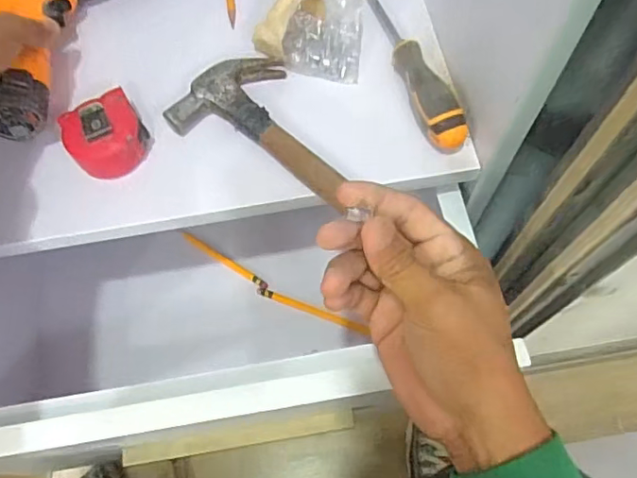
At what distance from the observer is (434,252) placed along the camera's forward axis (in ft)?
1.082

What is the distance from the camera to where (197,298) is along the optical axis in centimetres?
60.2

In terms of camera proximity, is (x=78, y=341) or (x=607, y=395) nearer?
(x=78, y=341)

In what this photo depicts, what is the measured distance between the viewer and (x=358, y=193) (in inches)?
12.76

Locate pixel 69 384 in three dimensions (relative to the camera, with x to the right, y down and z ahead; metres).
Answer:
(-0.256, 0.148, 0.570)

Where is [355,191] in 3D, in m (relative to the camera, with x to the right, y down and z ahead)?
(0.022, -0.028, 0.324)

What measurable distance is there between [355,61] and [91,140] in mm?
236

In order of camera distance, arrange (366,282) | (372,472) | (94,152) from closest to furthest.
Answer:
(366,282) < (94,152) < (372,472)

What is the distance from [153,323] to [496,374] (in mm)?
405

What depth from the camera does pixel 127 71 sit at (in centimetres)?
50.2

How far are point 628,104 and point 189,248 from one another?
0.445m

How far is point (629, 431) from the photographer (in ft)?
2.929

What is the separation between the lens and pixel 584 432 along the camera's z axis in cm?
91.1

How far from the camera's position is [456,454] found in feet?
1.045

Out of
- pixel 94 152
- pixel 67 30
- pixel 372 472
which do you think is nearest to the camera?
pixel 94 152

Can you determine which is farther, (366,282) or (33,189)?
(33,189)

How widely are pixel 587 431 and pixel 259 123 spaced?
2.532 feet

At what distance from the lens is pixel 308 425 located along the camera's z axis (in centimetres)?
48.3

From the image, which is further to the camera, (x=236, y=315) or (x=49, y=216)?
(x=236, y=315)

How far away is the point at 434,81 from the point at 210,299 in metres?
0.323

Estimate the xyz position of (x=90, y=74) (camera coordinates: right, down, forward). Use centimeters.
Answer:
(-21.1, -15.3, 50.3)

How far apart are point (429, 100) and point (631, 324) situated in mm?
463

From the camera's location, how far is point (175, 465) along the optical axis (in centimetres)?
85.1
